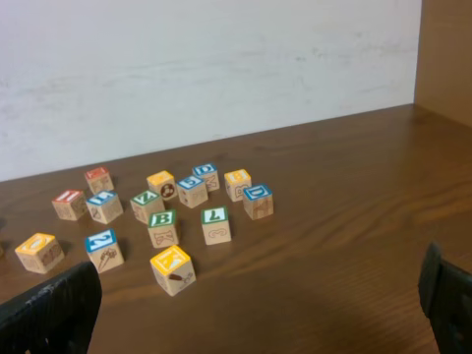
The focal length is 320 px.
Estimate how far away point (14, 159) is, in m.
0.54
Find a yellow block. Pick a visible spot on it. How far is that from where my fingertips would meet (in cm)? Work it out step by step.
Where the fingertips would meet: at (255, 292), depth ≈ 9.5 cm
Yellow block: at (173, 257), depth ≈ 31.0 cm
Forward = object depth − fingertip depth = 31.0 − 9.5 = 21.5 cm
Right of the fingertips ≈ -8.0 cm
Down from the fingertips ≈ 4.5 cm
Total distance = √(forward² + right² + down²) = √(21.5² + (-8.0)² + 4.5²) = 23.4 cm
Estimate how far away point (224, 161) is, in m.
0.55
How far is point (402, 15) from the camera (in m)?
0.64
